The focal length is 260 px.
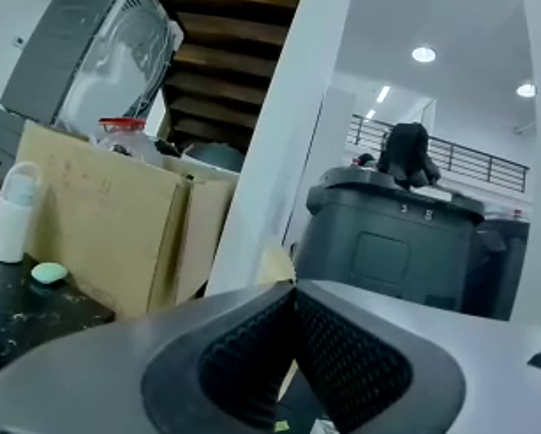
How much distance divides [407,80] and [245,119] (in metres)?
5.579

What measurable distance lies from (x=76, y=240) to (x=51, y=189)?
0.443 ft

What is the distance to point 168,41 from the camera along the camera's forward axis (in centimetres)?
121.5

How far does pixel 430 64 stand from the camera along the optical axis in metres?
4.954

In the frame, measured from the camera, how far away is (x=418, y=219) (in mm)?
716

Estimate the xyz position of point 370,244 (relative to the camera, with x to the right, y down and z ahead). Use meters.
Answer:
(0.280, 0.084, 0.730)

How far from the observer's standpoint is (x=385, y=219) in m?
0.725

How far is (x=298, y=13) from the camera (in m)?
0.659

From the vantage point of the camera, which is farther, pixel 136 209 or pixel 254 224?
pixel 254 224

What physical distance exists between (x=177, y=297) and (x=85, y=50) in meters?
1.010

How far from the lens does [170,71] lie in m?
2.127

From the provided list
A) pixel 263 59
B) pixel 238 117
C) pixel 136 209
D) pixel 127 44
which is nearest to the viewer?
pixel 136 209

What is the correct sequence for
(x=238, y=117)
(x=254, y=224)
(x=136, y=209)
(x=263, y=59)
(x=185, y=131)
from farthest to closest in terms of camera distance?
(x=185, y=131) → (x=238, y=117) → (x=263, y=59) → (x=254, y=224) → (x=136, y=209)

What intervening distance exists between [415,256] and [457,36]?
6.162m

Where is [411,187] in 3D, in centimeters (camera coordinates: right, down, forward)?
(37.9, -6.7, 65.8)

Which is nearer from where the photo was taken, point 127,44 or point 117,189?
point 117,189

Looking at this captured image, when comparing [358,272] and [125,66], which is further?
[125,66]

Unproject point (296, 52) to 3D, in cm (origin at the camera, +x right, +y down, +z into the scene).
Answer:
(7.2, -47.1, 66.2)

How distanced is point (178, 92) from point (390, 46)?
17.148ft

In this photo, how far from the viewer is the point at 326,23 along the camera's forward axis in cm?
65.7

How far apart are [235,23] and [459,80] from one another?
6351 millimetres

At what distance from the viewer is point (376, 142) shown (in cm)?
605.1

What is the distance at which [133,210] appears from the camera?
49.8 centimetres
